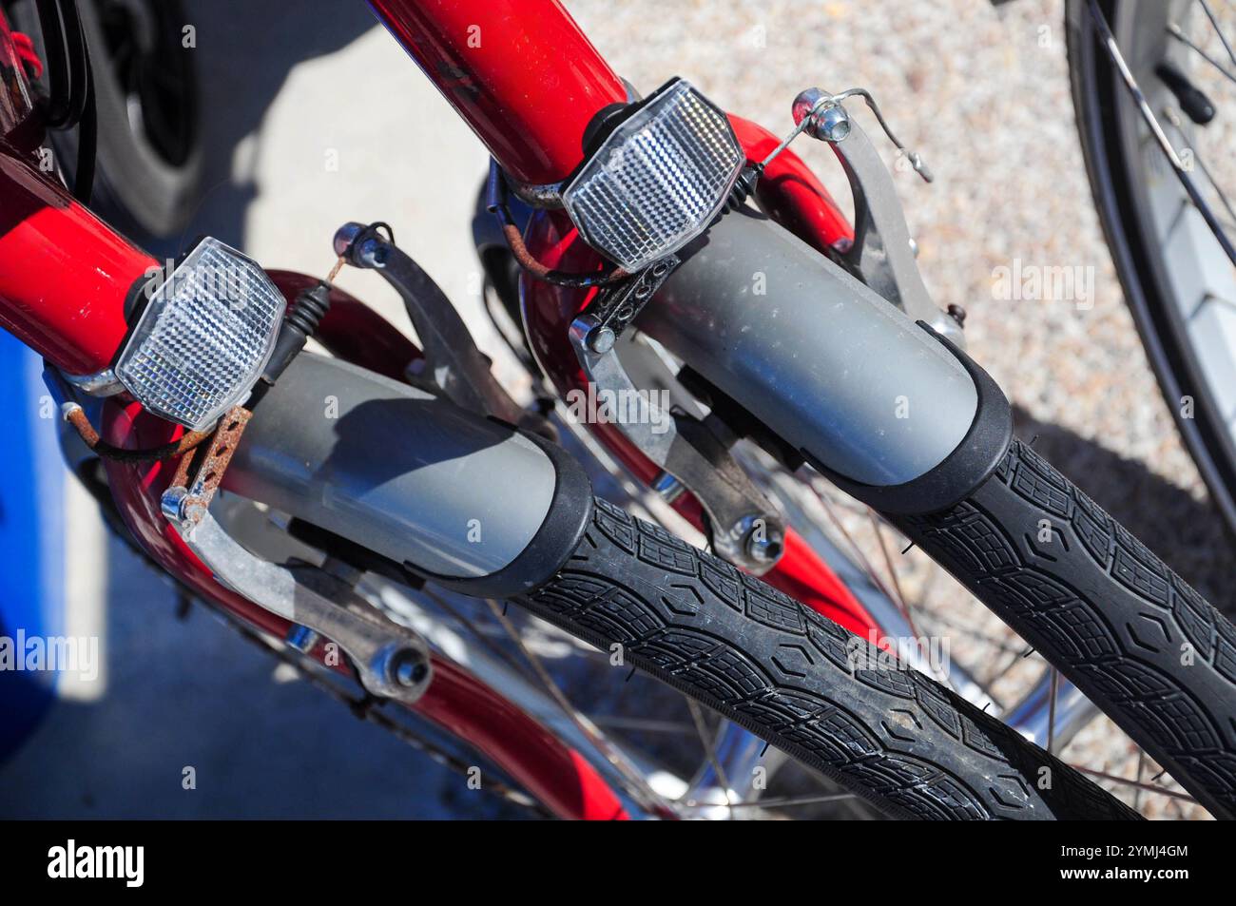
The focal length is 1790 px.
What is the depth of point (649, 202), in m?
0.462
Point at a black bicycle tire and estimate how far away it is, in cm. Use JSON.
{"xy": [803, 683], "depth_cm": 51.1}
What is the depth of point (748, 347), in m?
0.498
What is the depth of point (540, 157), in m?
0.479
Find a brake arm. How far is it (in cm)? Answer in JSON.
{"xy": [436, 329], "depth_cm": 53.4}
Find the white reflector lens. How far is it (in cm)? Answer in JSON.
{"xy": [656, 178], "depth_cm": 46.0}
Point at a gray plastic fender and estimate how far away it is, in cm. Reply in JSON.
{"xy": [412, 478], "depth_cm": 49.4}
